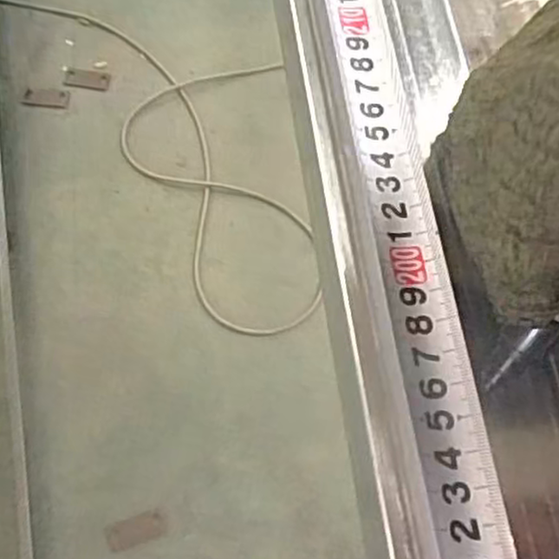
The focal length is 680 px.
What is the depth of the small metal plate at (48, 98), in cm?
133.5
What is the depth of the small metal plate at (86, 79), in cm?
135.3
